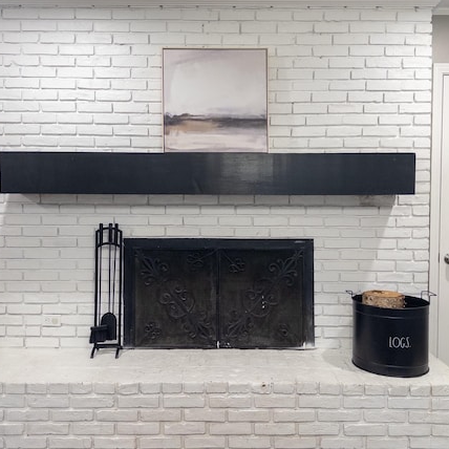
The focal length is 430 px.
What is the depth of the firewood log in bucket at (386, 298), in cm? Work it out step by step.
Endpoints: (362, 297), (404, 300)
Actual span ≈ 24.0 cm
Apparent span = √((404 − 362)² + (300 − 297)²) = 42 px
Distance from the camera = focal length × actual span / apparent span = 430 × 24.0 / 42 = 245.7 cm
